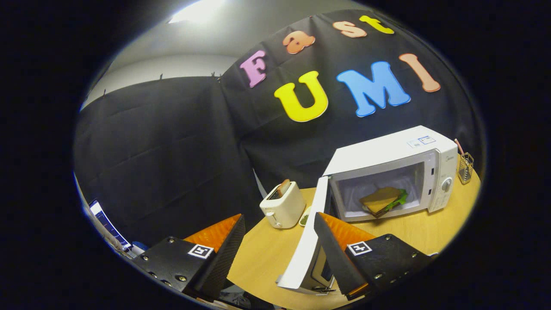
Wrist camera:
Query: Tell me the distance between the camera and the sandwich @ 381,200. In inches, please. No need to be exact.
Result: Roughly 13 inches
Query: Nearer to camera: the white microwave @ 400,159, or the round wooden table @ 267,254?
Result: The white microwave
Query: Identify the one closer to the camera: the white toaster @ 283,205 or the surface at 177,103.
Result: The white toaster @ 283,205
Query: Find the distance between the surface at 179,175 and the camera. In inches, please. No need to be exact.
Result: Roughly 26 inches
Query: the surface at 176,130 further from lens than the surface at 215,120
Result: Nope
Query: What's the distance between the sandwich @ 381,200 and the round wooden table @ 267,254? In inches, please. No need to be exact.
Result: Roughly 17 inches
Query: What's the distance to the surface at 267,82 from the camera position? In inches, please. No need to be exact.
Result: Roughly 32 inches
